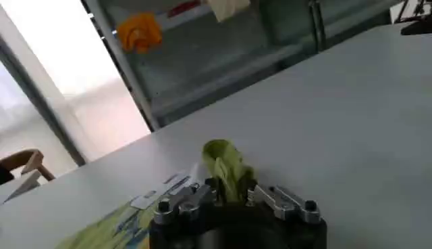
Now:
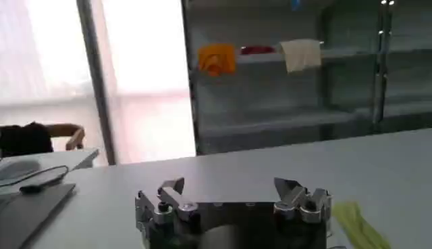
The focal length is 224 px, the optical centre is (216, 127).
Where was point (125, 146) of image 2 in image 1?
[95, 151]
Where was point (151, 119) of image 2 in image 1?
[109, 116]
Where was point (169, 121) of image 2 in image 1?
[127, 112]
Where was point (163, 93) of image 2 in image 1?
[110, 86]
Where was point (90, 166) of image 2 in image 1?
[35, 186]
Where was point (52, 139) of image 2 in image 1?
[12, 171]
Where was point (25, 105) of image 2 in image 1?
out of view
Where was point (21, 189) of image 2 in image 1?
out of view
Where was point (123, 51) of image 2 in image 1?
[48, 55]
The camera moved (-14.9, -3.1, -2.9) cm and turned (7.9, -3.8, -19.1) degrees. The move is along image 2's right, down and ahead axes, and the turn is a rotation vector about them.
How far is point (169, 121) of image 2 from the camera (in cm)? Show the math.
Same point in image 1: (127, 112)
Lens distortion: small
Corrected for the turn = (127, 112) rotated by (-7.9, 3.8, 19.1) degrees = (149, 117)
Shift in x = 149 - 169 = -20 px
Pixels from centre = 149 - 216 = -67 px
Depth = (focal length * move right - pixels from centre * move ahead) / shift = (224 * (-14.9) - (-67) * (-2.9)) / (-20) = (-3337.6 - 194.3) / (-20) = -3531.9 / (-20) = 176.6 cm
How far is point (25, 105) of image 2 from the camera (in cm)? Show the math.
Same point in image 1: out of view, so can't triangulate
Estimated depth ≈ 165.9 cm
